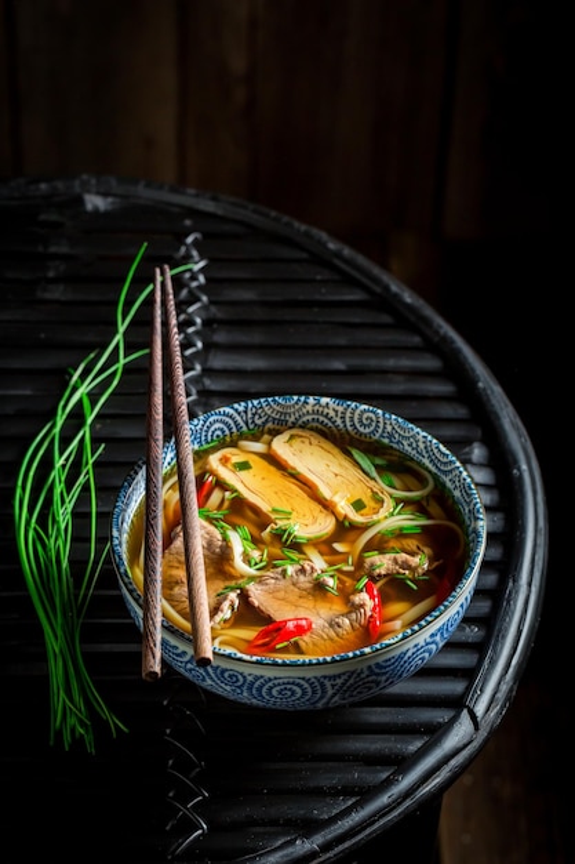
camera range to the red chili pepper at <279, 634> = 28.7 in
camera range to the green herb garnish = 32.8 in
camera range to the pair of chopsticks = 28.7 in
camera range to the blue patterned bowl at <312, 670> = 27.1 in
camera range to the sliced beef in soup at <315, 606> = 29.5 in
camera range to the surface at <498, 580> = 32.3 in
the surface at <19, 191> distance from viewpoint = 42.3 in
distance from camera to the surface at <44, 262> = 40.5 in
